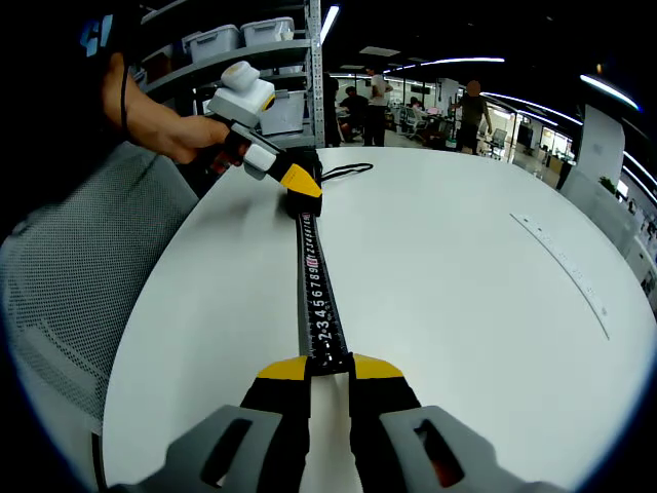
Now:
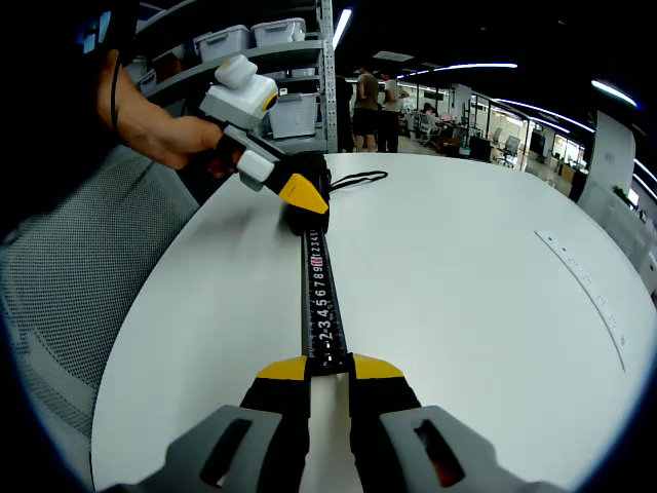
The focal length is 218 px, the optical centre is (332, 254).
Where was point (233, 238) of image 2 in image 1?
[236, 224]
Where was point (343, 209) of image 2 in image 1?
[333, 198]
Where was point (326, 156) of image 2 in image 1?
[318, 150]
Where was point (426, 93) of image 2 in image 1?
[413, 88]
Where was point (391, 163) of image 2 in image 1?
[378, 156]
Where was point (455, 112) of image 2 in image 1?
[441, 106]
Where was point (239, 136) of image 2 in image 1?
[245, 132]
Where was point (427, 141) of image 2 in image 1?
[413, 134]
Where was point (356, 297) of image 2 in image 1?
[348, 264]
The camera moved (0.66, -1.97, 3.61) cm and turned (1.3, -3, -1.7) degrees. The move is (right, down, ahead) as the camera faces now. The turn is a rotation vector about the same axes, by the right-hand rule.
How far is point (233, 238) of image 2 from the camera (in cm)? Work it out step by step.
Match in image 1: (236, 224)
Lens distortion: too large to triangulate
Estimated depth ≈ 25.4 cm
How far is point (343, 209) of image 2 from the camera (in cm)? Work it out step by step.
Match in image 1: (333, 198)
Lens distortion: small
Without the rotation = (333, 198) rotated by (-1.3, 3, 1.7) degrees = (346, 203)
Disparity in y = 203 - 209 = -6 px, too small to triangulate
Estimated depth ≈ 29.7 cm
